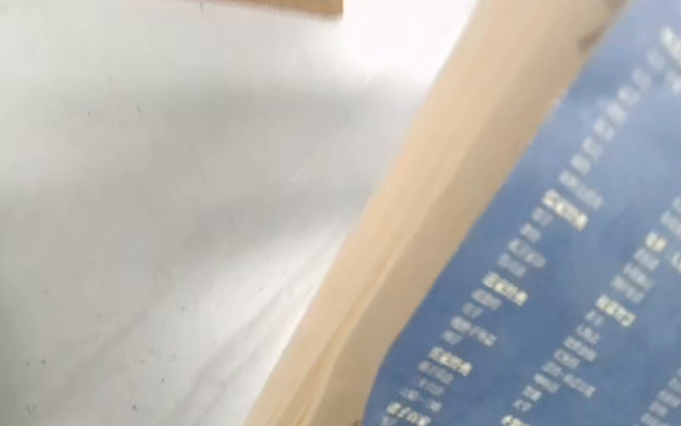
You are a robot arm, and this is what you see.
From where the picture was taken, the spot at pixel (661,357) is about 12.7 centimeters away.
From the look of it, the spot at pixel (84,59) is 27.3 centimeters from the camera.
Relative to the camera, the spot at pixel (490,385) sits at a depth of 11.1 centimeters.
The estimated depth of the spot at pixel (653,36) from the camera is 10.2 centimeters.
The camera's distance to the spot at pixel (228,354) comes out to 27.3 centimeters.
The camera is separated from the spot at pixel (88,77) by 27.2 centimeters.
